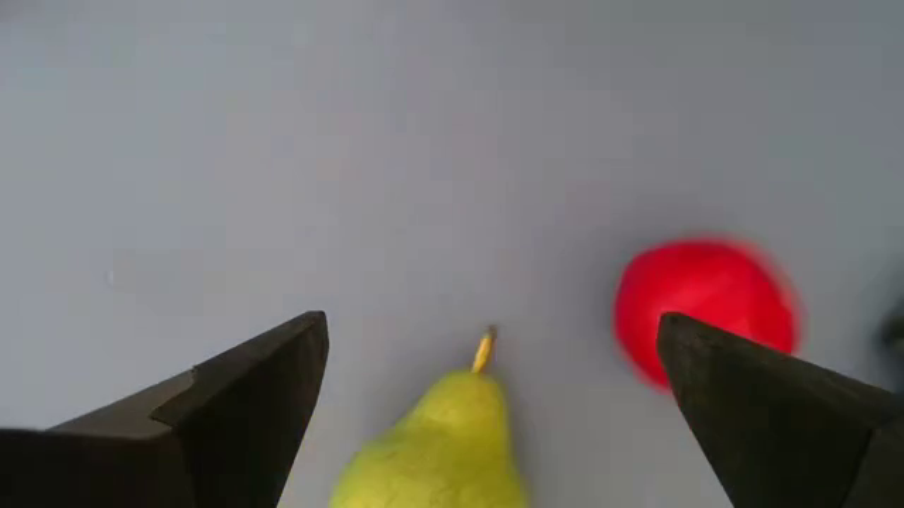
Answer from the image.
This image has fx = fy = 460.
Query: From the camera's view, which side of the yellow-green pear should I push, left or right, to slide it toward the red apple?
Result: Left.
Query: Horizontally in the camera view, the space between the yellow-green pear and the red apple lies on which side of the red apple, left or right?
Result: Left.
